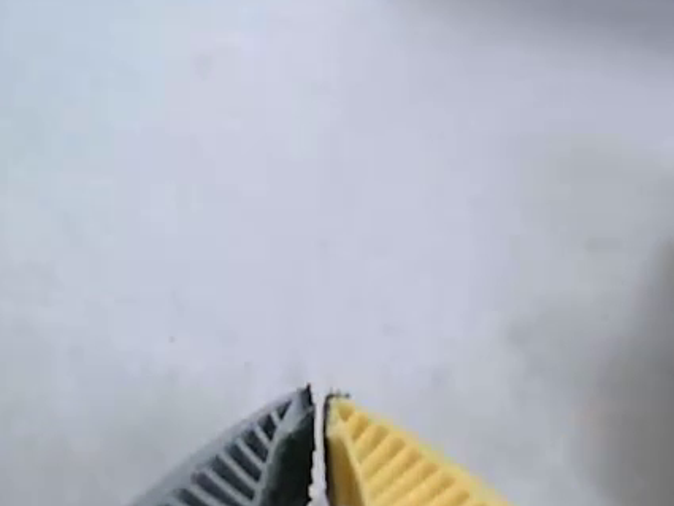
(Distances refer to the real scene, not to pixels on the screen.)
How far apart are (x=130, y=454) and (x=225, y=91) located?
18.7 cm

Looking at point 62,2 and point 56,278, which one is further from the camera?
point 62,2

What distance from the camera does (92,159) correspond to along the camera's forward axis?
0.314 m

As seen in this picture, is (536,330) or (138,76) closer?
(536,330)

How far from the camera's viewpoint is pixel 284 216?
28.8cm

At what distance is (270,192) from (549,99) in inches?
5.68

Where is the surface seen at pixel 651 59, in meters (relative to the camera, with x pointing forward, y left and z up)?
(0.359, -0.159, 0.098)

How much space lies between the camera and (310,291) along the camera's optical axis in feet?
0.862

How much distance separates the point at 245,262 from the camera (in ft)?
0.892

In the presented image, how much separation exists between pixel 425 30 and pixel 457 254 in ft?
0.528

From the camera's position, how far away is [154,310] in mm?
258

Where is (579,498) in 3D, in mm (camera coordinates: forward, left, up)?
(210, -72, -73)

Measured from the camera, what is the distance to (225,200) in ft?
0.967

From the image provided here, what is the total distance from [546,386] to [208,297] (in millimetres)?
122

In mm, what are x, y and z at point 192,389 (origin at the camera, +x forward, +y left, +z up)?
(236, 47, -45)

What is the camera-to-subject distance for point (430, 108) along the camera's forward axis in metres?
0.336

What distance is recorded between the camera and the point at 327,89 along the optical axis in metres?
0.347

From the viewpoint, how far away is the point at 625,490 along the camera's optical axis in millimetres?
210

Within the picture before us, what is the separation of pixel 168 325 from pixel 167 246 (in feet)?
0.124

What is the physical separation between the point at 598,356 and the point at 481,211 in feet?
0.252
